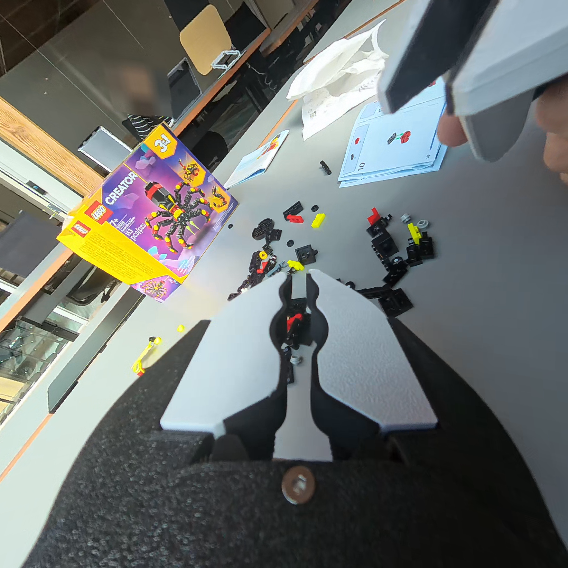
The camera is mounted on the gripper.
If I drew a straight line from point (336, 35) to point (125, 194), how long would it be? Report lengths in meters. 0.743 metres
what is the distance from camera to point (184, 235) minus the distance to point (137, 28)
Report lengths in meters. -3.054 metres
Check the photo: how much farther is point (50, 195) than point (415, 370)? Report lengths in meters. 3.000 metres
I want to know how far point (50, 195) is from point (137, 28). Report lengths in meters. 2.200 metres
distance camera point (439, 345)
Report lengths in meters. 0.142 metres
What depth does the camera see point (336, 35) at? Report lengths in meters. 0.743 metres
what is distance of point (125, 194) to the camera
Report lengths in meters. 0.356 metres
